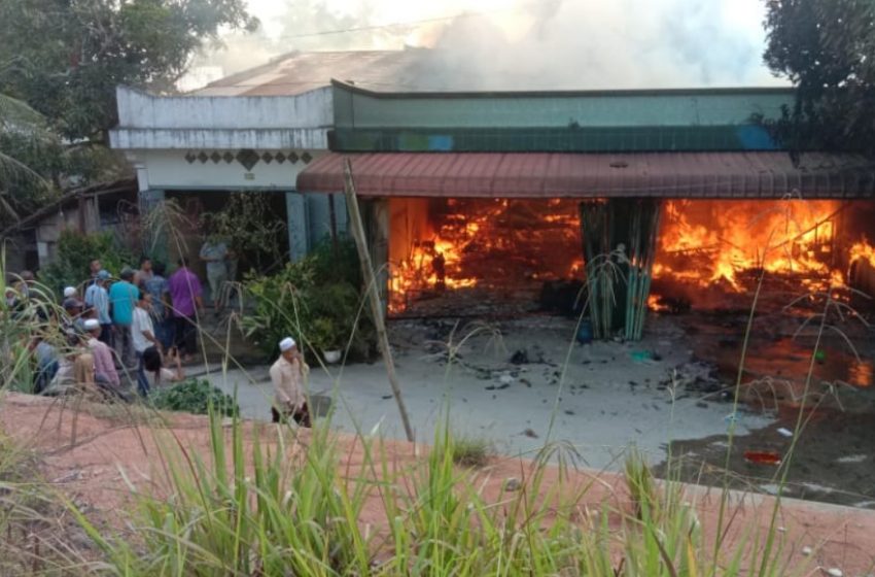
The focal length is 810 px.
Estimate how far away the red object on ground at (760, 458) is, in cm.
716.2
